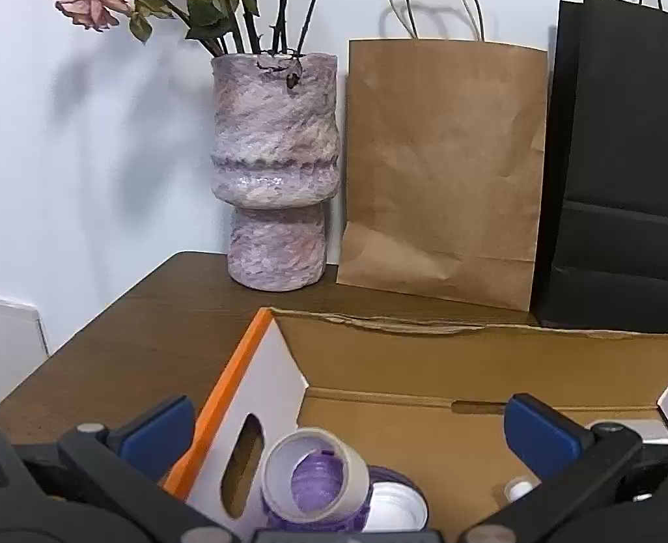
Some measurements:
Input: Is the surface at (324, 278) or is the purple bottle near (316, 488) the farther one from the camera? Tell me briefly.
Output: The surface at (324, 278), it's more distant.
Input: Distance, the surface at (452, 131) to the brown paper bag near (443, 169)? Tell me briefly.
Output: Around 0.040 m, point to point.
Input: Which object, the black paper bag near (661, 157) or the white lid near (396, 504), has more distance to the camera? Tell me briefly.
Output: That would be the black paper bag.
Input: I need to know: is the box near (485, 358) nearer the camera than the brown paper bag near (443, 169) is? Answer yes or no.
Output: Yes.
Input: What is the distance between the purple bottle near (316, 488) and the white lid near (396, 504), measured point to point? Tell me briefly.
Output: Close to 0.046 m.
Input: Can you measure the black paper bag near (661, 157) to the surface at (639, 471)? Tell me briefly.
Output: Somewhere around 0.421 m.
Input: At what distance from the camera does the surface at (41, 189) appear? Tell me briefly.
Output: Looks like 0.682 m.
Input: Which would the camera see as farther away: the surface at (348, 96) or the surface at (362, 484)? Tell me briefly.
Output: The surface at (348, 96) is further away.
